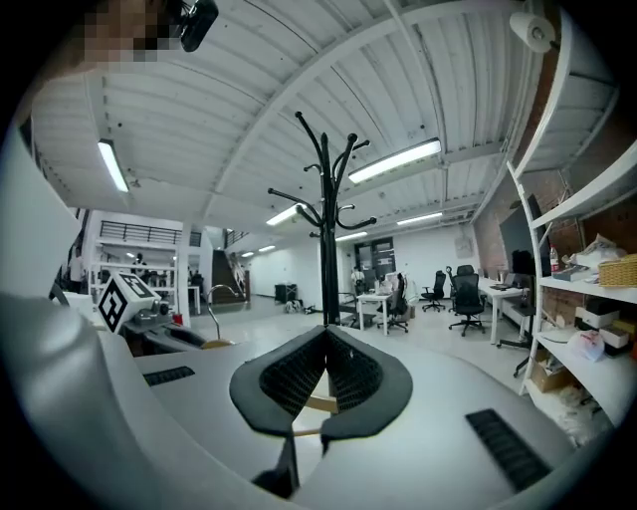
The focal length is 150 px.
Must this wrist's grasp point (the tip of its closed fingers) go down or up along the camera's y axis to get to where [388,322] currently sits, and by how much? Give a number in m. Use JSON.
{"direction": "down", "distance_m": 1.393}

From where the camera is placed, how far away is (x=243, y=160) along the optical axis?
6.082ft

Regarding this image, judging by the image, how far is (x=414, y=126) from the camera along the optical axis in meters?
1.343

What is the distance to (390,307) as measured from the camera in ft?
9.066

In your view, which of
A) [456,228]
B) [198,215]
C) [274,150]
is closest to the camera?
[274,150]

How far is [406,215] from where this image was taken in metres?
3.929

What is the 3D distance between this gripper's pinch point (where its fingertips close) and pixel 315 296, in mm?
4926

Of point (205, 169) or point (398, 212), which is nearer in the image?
point (205, 169)

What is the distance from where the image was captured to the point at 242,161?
6.104ft

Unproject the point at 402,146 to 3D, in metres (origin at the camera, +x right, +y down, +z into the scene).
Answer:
(1.126, -1.505, 1.720)

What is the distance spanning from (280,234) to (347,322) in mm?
3319

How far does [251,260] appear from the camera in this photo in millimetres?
6512

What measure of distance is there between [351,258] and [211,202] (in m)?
4.668

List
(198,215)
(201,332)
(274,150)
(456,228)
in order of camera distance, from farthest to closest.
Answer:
1. (456,228)
2. (198,215)
3. (201,332)
4. (274,150)

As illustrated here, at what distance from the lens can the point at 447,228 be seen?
4.243 meters

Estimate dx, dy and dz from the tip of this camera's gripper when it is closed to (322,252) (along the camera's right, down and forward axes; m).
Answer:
(0.007, -0.055, 0.310)

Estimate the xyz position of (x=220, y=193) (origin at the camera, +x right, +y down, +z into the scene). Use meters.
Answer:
(-1.841, -1.069, 2.292)

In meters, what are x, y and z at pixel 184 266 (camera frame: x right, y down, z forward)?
(-3.248, 0.311, 2.788)

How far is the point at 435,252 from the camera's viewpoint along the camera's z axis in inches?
176.00

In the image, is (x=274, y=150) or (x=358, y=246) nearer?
(x=274, y=150)

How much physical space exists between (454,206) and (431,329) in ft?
10.133

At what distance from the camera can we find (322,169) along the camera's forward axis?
446mm

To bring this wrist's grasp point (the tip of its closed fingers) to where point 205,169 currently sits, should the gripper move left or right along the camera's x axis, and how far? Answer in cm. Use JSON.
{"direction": "left", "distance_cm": 189.2}

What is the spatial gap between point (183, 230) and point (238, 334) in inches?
111.56

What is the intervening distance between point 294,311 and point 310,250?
85.69 inches

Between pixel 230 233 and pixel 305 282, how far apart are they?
342.1cm

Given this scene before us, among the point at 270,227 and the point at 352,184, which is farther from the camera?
the point at 270,227
